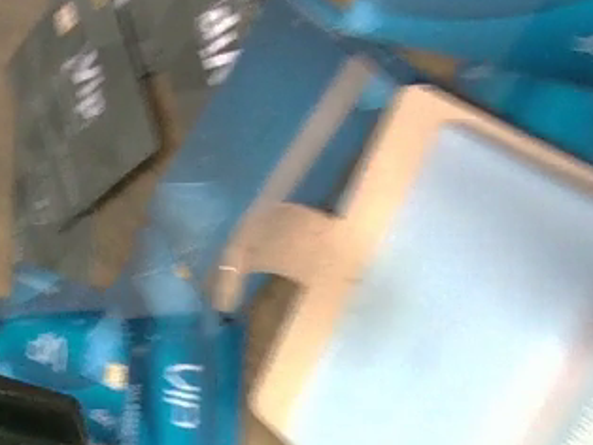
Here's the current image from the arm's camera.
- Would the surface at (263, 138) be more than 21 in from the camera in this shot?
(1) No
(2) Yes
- (1) No
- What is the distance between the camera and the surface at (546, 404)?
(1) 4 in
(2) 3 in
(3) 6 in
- (3) 6 in
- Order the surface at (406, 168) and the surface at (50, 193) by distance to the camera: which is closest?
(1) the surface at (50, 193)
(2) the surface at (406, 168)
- (2) the surface at (406, 168)
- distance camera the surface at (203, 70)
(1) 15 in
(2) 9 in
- (2) 9 in
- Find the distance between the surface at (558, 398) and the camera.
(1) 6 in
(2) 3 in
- (1) 6 in
